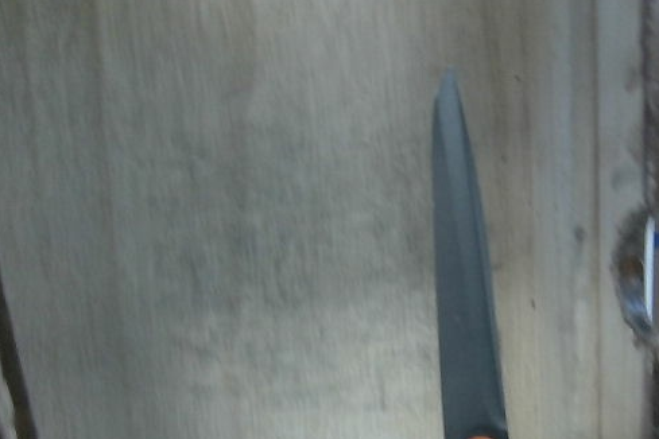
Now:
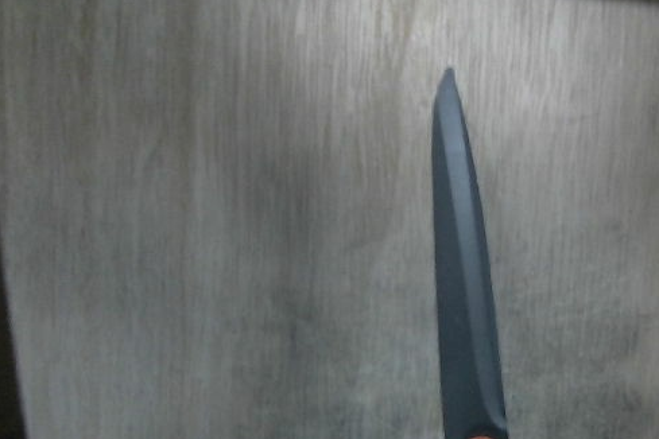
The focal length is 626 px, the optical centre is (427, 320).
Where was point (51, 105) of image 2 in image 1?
out of view
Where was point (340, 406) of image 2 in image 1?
[234, 225]
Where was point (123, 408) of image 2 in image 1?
[67, 233]
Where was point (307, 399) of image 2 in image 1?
[208, 220]
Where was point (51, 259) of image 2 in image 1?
[3, 118]
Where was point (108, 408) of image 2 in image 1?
[55, 233]
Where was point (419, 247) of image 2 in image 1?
[280, 94]
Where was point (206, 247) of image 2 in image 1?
[117, 102]
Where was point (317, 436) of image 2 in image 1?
[219, 251]
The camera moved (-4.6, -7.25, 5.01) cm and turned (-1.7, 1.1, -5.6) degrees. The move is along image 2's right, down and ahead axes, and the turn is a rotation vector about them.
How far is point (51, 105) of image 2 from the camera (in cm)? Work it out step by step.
Match in image 1: out of view, so can't triangulate
Depth by eye ~ 14.5 cm
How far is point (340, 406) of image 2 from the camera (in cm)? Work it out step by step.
Match in image 1: (234, 225)
Lens distortion: small
Corrected for the turn = (234, 225) rotated by (1.7, -1.1, 5.6) degrees = (231, 186)
Disparity in y = 186 - 406 = -220 px
Pixels from centre = 186 - 320 = -134 px
Depth = (focal length * move down - pixels from centre * move ahead) / disparity = (626 * (-7.25) - (-134) * 5.01) / (-220) = (-4538.5 - (-671.34)) / (-220) = -3867.16 / (-220) = 17.6 cm
